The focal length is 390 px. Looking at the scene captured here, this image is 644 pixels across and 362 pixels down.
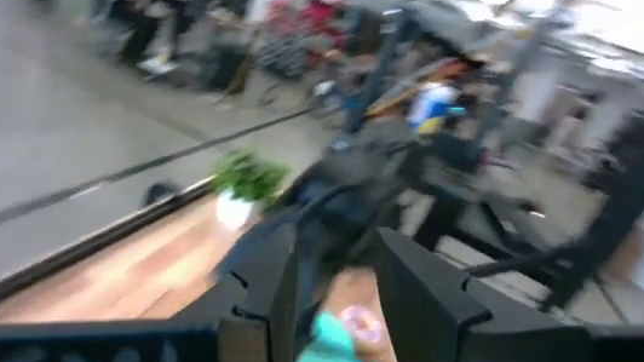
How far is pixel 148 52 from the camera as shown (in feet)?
13.238

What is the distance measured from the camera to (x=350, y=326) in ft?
1.955

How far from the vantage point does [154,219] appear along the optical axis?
678 millimetres

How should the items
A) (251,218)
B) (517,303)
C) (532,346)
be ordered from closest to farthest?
(532,346)
(517,303)
(251,218)

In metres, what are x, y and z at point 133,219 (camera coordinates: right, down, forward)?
(-0.322, 0.066, 0.655)

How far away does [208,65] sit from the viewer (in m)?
4.123

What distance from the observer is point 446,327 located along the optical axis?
0.067 metres

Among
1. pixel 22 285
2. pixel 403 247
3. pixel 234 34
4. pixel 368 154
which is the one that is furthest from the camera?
pixel 234 34

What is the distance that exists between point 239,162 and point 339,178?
1.806 feet

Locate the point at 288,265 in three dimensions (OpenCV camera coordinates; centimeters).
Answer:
(-0.7, 1.7, 8.0)

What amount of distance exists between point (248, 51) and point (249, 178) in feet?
11.837

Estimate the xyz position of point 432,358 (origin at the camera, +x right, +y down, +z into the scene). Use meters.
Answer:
(0.020, 0.032, 0.072)

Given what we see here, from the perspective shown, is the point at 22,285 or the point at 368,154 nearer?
the point at 368,154

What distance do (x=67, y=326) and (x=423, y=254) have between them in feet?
0.228

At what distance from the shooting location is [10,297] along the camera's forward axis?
0.460m

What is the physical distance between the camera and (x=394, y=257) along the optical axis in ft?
0.292

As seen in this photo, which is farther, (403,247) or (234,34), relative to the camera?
(234,34)

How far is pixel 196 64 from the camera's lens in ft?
13.495

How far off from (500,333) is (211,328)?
0.041 m

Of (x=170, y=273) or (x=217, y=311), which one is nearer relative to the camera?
(x=217, y=311)

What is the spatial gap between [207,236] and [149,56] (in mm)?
4006

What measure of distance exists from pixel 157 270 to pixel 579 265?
72.6 cm

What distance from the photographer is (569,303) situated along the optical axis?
2.432 feet
